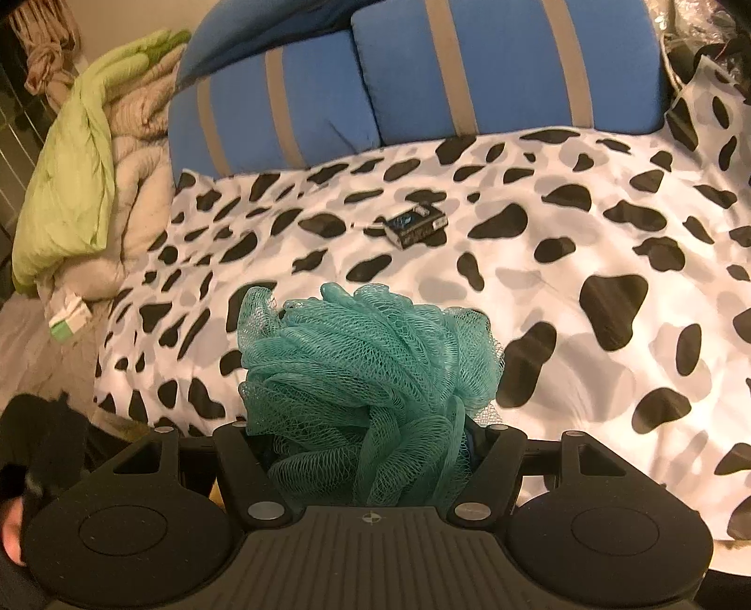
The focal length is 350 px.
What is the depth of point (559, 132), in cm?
46.6
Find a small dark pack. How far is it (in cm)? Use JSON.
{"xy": [413, 223], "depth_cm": 43.2}
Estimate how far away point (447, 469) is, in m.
0.089
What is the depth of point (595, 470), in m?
0.069
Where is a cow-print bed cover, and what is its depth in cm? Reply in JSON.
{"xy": [586, 244], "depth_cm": 31.3}
